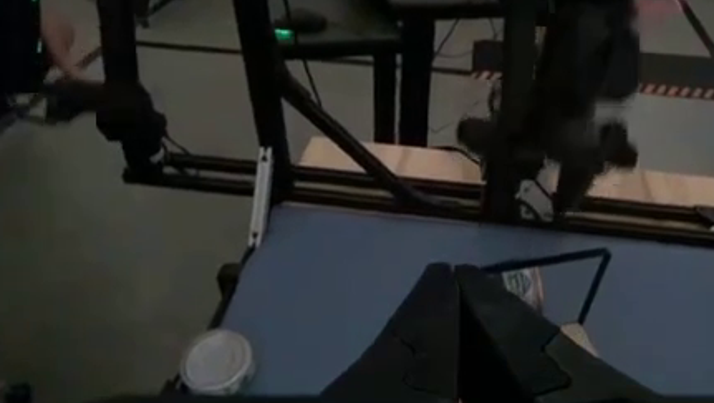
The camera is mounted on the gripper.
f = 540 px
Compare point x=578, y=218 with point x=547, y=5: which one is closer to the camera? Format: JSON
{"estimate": "point x=547, y=5"}
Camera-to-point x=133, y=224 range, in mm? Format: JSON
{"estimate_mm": 2116}
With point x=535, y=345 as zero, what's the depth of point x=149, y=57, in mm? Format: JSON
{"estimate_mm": 3099}
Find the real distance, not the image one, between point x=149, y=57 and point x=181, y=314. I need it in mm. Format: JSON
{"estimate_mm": 1914}
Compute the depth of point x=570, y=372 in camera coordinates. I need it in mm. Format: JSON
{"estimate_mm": 62}
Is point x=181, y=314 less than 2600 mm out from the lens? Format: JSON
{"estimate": true}
